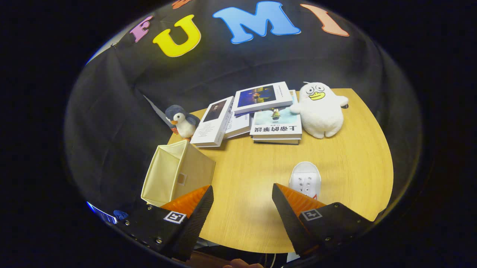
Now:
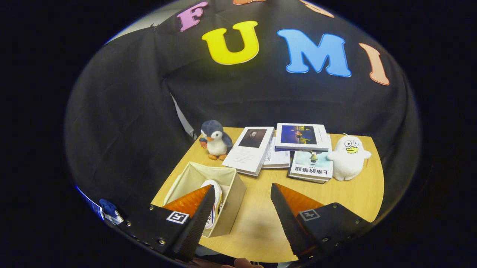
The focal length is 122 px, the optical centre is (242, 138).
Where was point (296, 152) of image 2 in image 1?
[255, 113]
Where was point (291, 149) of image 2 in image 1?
[250, 111]
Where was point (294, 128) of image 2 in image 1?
[252, 92]
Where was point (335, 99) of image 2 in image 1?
[293, 56]
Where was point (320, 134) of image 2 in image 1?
[281, 90]
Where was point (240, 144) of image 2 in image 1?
[204, 120]
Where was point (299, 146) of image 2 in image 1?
[256, 106]
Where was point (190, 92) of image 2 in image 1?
[159, 89]
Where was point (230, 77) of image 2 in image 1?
[186, 65]
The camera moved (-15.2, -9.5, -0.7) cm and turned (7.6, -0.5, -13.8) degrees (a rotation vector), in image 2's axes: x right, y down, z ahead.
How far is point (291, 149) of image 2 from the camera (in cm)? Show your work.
Same point in image 1: (250, 111)
Lens distortion: too large to triangulate
Depth ≈ 48.9 cm
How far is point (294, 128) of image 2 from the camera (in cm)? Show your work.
Same point in image 1: (252, 92)
Lens distortion: too large to triangulate
Depth ≈ 55.6 cm
